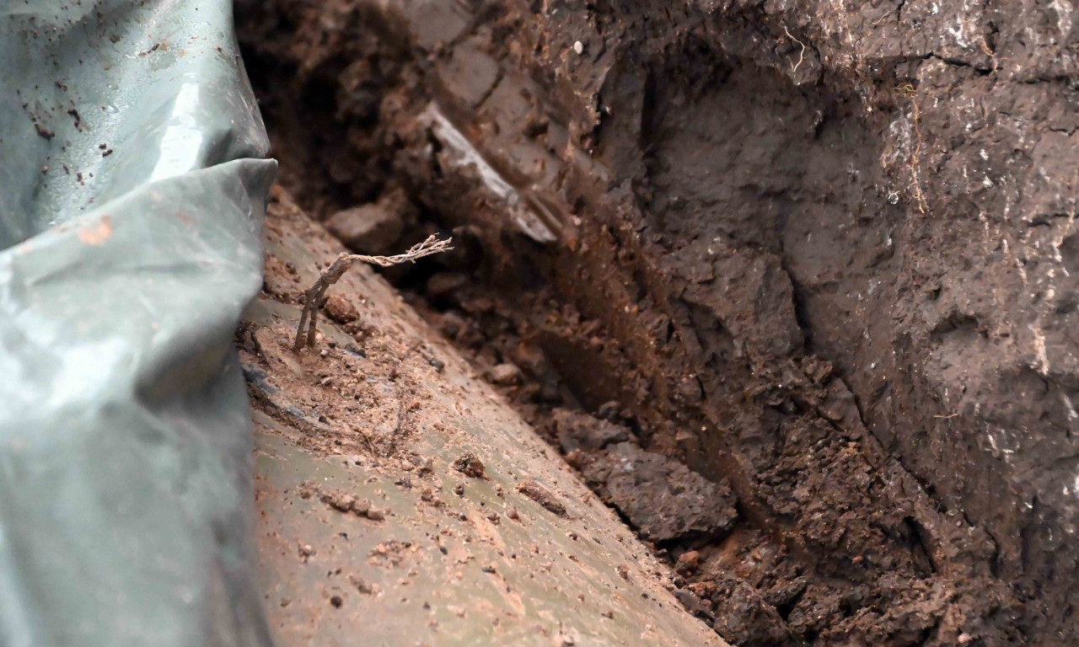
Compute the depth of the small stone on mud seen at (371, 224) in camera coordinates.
Roughly 115 centimeters

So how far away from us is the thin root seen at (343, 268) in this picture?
Roughly 78 centimeters

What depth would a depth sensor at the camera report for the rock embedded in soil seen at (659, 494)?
Roughly 96 centimeters

